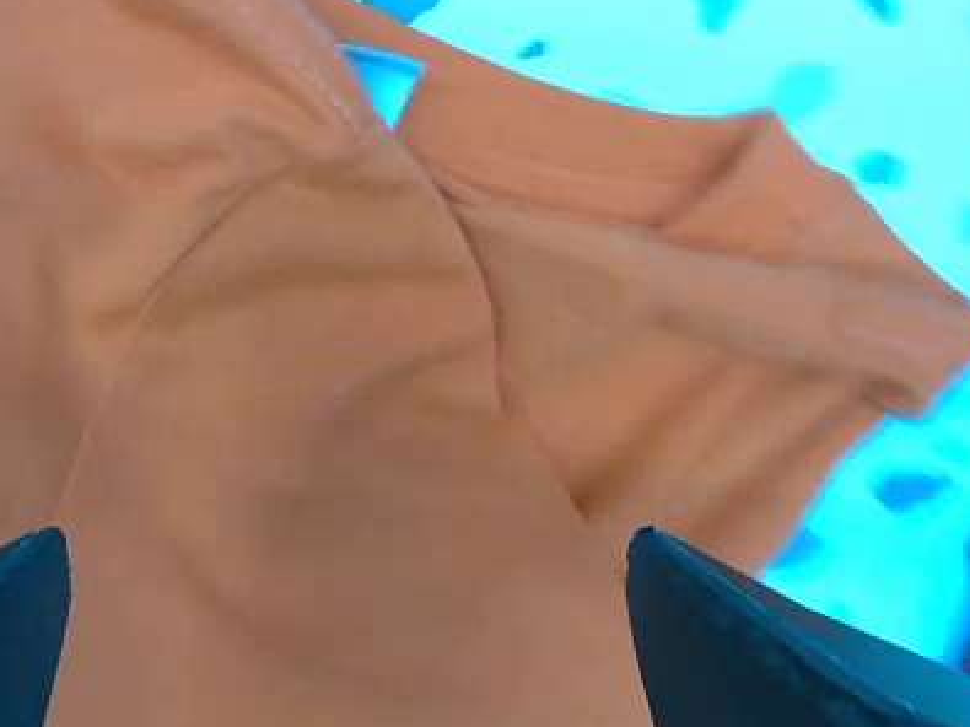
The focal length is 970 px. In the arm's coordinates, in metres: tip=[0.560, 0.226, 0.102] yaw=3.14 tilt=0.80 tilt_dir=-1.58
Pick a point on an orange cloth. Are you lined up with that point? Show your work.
Orange cloth: pixel (347, 389)
Where the gripper would land if lowered vertically: (345, 491)
Offset right in the image ≈ 0.001 m
Offset up in the image ≈ 0.024 m
Image right, in the arm's axes = (cos(yaw), sin(yaw)) = (cos(3.14), sin(3.14)) = (-1.000, 0.002)
Image up, in the arm's axes = (-sin(yaw), cos(yaw)) = (-0.002, -1.000)
Move = offset right × image right + offset up × image up = 0.001 × (-1.000, 0.002) + 0.024 × (-0.002, -1.000) = (-0.001, -0.024) m
Target = tip + move = (0.560, 0.226) + (-0.001, -0.024) = (0.559, 0.202) m
Length of the move = √((-0.001)² + (-0.024)²) = 0.024 m
Lined up (within 0.02 m)? 0.024 ≥ 0.02, so no
